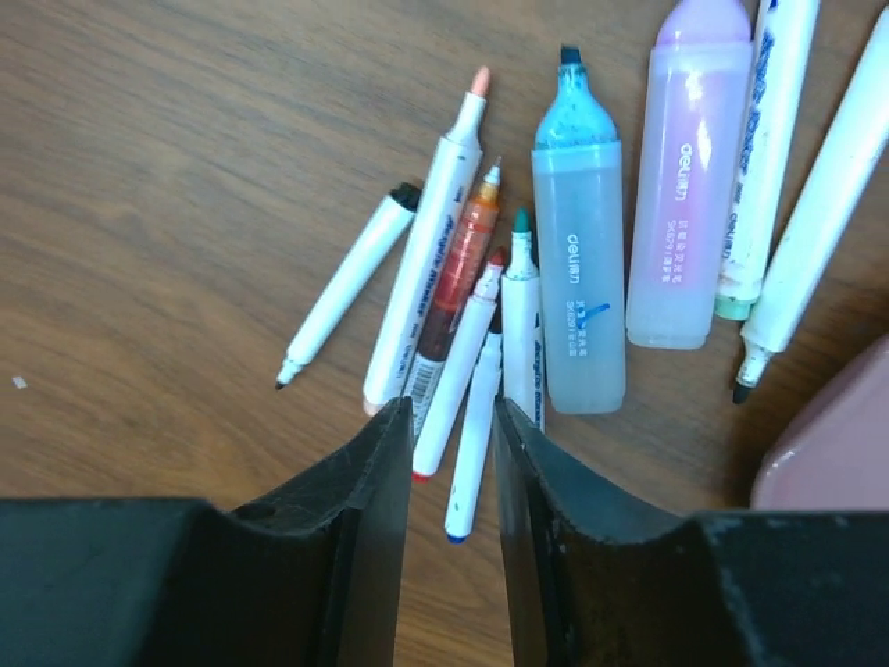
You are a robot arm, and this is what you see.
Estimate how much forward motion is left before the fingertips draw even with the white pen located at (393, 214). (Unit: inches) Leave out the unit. 2.0
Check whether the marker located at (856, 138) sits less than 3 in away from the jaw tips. nope
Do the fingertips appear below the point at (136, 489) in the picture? nope
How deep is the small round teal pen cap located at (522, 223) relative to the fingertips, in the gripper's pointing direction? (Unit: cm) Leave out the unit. 4.6
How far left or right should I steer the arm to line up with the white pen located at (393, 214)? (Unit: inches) left by 0.7
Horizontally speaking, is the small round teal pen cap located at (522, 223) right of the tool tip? yep
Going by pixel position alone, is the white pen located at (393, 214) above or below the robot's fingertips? above
